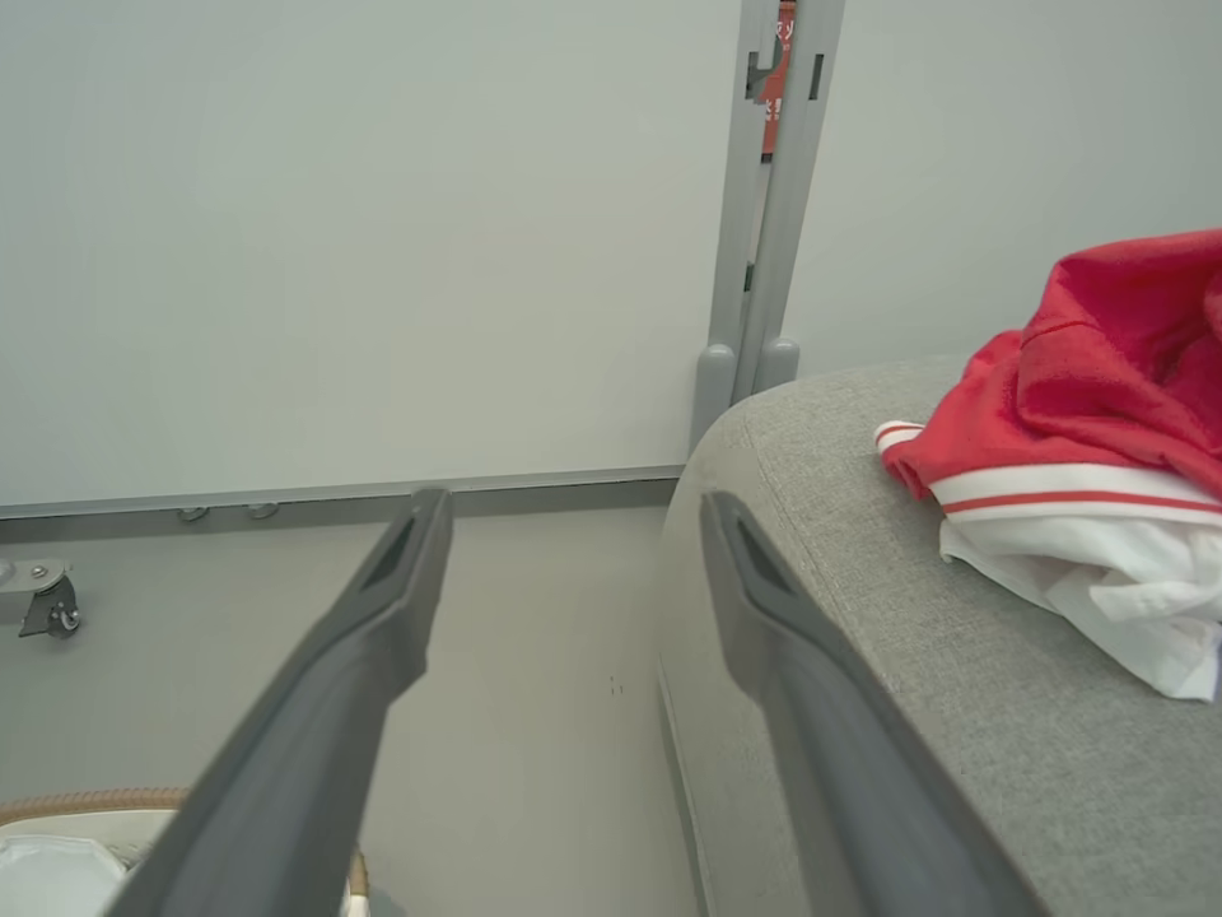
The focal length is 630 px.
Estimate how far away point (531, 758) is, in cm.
55.2
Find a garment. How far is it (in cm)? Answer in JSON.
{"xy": [1150, 422], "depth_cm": 19.3}
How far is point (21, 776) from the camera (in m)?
0.557
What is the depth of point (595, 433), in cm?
72.4
